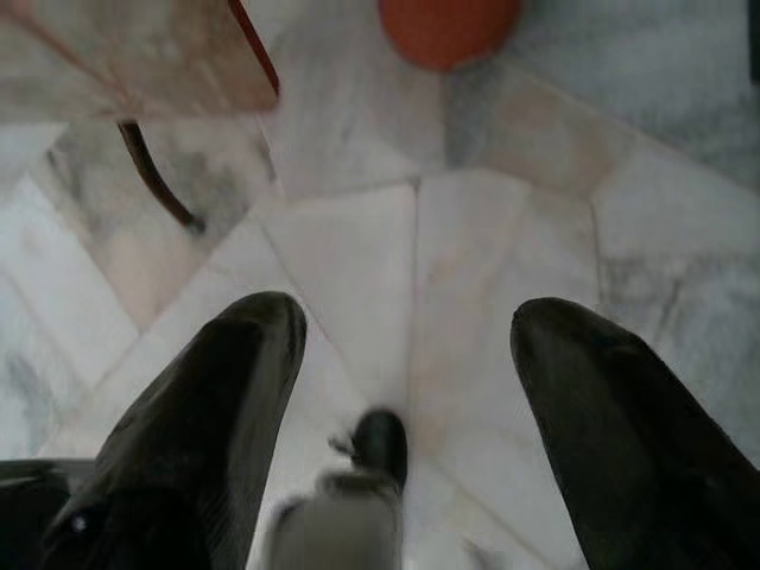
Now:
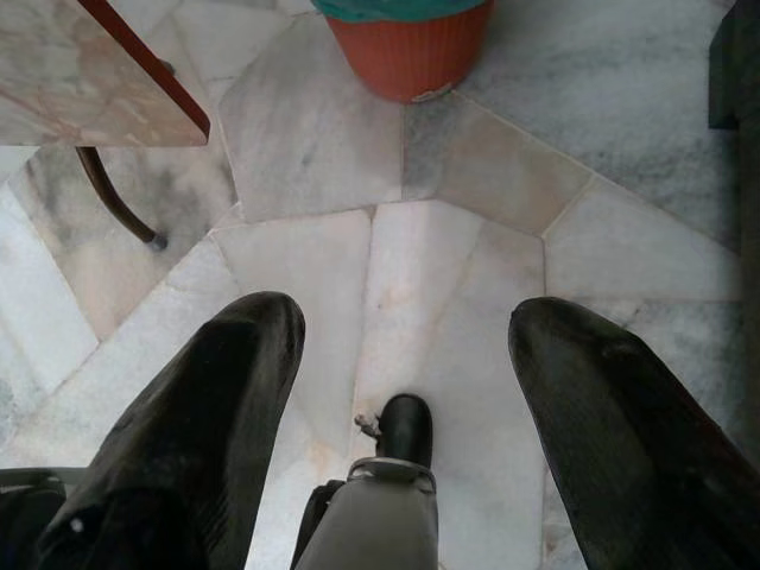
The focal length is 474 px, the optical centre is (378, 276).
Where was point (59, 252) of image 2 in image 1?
[90, 242]
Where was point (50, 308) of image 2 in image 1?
[85, 300]
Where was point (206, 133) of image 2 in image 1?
[278, 99]
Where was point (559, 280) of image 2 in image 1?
[611, 243]
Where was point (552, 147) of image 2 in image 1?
[596, 110]
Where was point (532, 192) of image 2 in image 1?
[578, 156]
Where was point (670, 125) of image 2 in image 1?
[712, 82]
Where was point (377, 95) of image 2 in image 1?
[413, 65]
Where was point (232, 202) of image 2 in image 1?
[270, 181]
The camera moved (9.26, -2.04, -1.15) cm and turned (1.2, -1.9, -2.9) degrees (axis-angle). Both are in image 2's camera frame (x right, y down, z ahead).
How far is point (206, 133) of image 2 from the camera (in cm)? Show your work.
In image 1: (278, 99)
Lens distortion: small
Without the rotation = (278, 99) rotated by (-1.2, 1.9, 2.9) degrees = (304, 107)
Shift in x = 304 - 206 = 98 px
Pixels from centre = 304 - 378 = -74 px
Depth = (focal length × move right - pixels from centre × move ahead) / shift = (474 × 9.26 - (-74) × (-1.15)) / 98 = (4389.24 - 85.1) / 98 = 4304.14 / 98 = 43.9 cm
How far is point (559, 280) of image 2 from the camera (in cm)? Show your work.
In image 1: (611, 243)
Lens distortion: small
Without the rotation = (611, 243) rotated by (-1.2, 1.9, 2.9) degrees = (632, 265)
Shift in x = 632 - 559 = 73 px
Pixels from centre = 632 - 378 = 254 px
Depth = (focal length × move right - pixels from centre × move ahead) / shift = (474 × 9.26 - 254 × (-1.15)) / 73 = (4389.24 - (-292.1)) / 73 = 4681.34 / 73 = 64.1 cm
